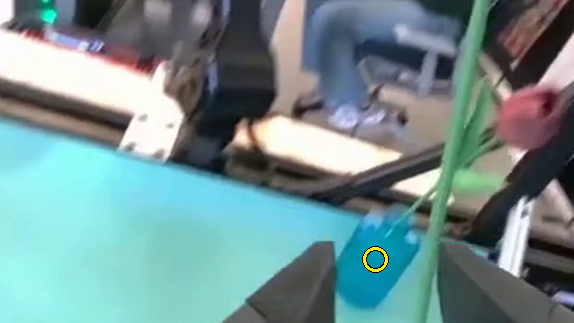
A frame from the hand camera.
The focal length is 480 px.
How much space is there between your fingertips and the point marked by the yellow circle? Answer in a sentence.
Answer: The gap is 14.3 inches.
